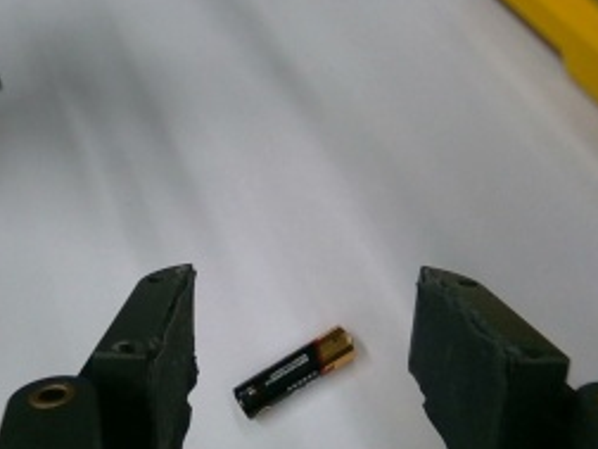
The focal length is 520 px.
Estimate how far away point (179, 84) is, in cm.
28.2
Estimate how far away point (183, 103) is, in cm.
27.6
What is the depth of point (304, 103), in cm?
26.0
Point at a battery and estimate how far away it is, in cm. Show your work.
Position in the image: (326, 355)
Edge pixels: (238, 403), (350, 340)
Span in pixels = sqrt((350 - 238)**2 + (403 - 340)**2) = 129 px
Real span ~ 4.8 cm
Depth = focal length * real span / span in pixels = 520 * 4.8 / 129 = 19.3 cm
